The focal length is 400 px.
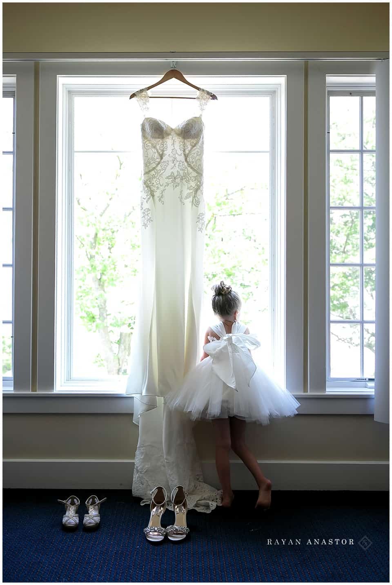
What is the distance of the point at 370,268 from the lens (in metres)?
2.50

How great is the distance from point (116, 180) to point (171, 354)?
1177mm

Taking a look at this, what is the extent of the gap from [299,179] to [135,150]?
1.03 meters

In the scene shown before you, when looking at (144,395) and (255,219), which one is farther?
(255,219)

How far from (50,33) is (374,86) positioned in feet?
6.51

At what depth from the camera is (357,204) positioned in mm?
2498

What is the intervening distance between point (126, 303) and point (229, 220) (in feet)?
2.76

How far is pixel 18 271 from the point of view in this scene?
236 cm

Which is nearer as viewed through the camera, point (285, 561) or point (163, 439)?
point (285, 561)

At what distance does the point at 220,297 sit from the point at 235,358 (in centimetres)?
37

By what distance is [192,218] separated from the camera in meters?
2.22

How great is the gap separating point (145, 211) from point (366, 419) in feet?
5.79

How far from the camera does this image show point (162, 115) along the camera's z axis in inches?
95.8

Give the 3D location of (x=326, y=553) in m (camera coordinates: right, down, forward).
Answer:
(0.57, 1.14, 1.74)

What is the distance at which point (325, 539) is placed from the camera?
6.04 ft

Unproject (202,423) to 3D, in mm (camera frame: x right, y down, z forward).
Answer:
(37, 764, 2332)

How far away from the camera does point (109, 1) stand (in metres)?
2.22

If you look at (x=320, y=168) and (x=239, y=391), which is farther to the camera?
(x=320, y=168)

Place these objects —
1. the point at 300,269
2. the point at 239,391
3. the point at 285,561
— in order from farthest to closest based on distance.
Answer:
the point at 300,269 → the point at 239,391 → the point at 285,561

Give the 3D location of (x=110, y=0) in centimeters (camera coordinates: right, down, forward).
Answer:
(-48, -162, 221)

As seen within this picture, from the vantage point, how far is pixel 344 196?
2498 mm

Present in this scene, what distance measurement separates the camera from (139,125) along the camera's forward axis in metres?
2.27

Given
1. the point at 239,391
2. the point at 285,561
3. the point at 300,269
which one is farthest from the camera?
the point at 300,269
